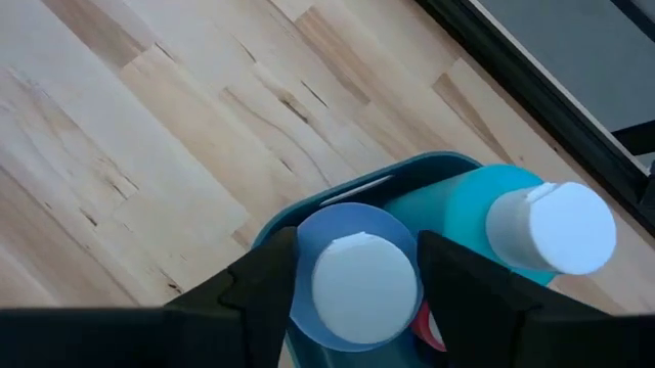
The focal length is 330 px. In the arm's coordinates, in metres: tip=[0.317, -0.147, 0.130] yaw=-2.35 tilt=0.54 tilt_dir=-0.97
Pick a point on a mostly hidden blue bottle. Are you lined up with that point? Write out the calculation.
Mostly hidden blue bottle: at (352, 275)
Where the gripper would land: (359, 241)
Error right in the image ~ -0.005 m
Error up in the image ~ -0.009 m
Image right, in the arm's axes = (cos(yaw), sin(yaw)) = (cos(-2.35), sin(-2.35)) = (-0.703, -0.711)
Image up, in the arm's axes = (-sin(yaw), cos(yaw)) = (0.711, -0.703)
Move = error right * image right + error up * image up = -0.005 * (-0.703, -0.711) + (-0.009) * (0.711, -0.703) = (-0.003, 0.010) m
New position = tip + move = (0.317, -0.147) + (-0.003, 0.010) = (0.314, -0.137) m
Distance to move = sqrt((-0.003)**2 + 0.010**2) = 0.010 m
Lined up (within 0.02 m)? 0.010 < 0.02, so yes
